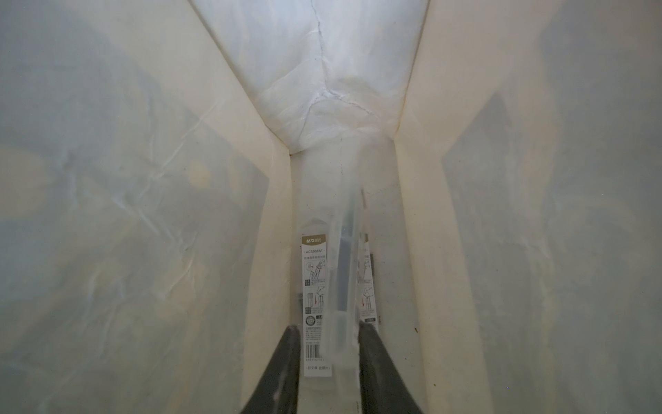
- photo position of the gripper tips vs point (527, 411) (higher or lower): higher
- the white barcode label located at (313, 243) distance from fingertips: 0.130 m
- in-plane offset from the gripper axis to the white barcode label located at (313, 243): left by 0.014 m / down by 0.043 m
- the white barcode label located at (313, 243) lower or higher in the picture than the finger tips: higher
